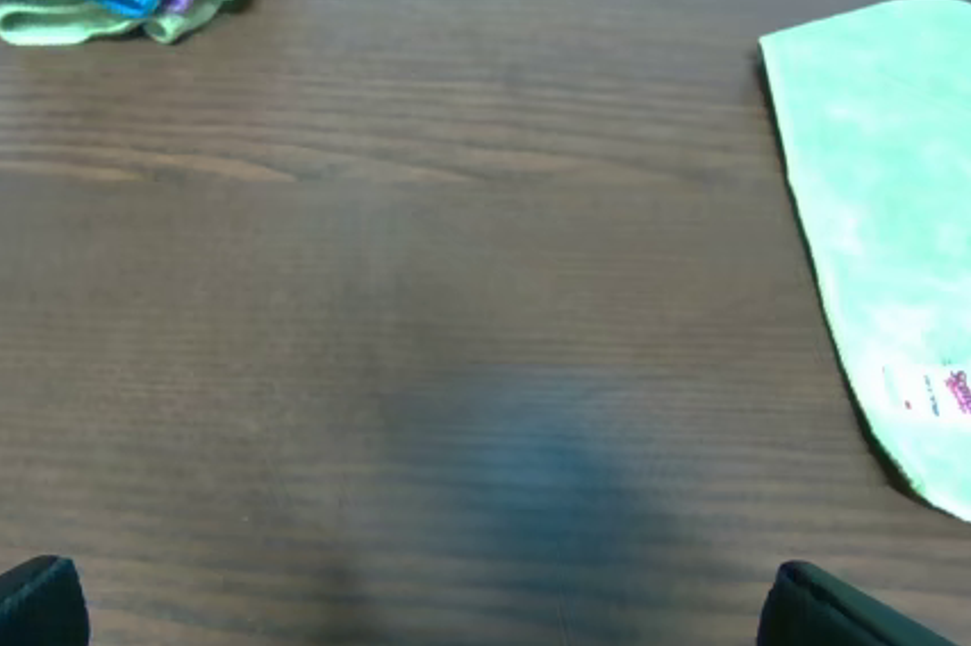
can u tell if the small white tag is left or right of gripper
right
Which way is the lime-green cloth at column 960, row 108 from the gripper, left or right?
right
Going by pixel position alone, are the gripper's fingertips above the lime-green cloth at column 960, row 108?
no
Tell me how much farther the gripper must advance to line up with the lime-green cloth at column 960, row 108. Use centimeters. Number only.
28.3
